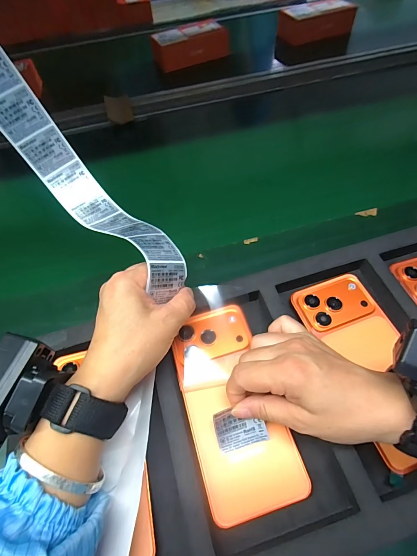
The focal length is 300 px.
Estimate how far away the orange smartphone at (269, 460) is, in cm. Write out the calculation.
Edge pixels: (192, 316), (268, 514)
Real size parallel to the image plane ~ 17.6 cm
Size in the image = sqrt((268 - 192)**2 + (514 - 316)**2) = 212 px
Distance from the camera = focal length * real size / size in the image = 300 * 17.6 / 212 = 24.9 cm
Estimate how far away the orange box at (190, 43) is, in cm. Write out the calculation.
Edge pixels: (153, 55), (228, 34)
Real size parallel to the image plane ~ 20.8 cm
Size in the image = sqrt((228 - 153)**2 + (55 - 34)**2) = 78 px
Distance from the camera = focal length * real size / size in the image = 300 * 20.8 / 78 = 80.0 cm
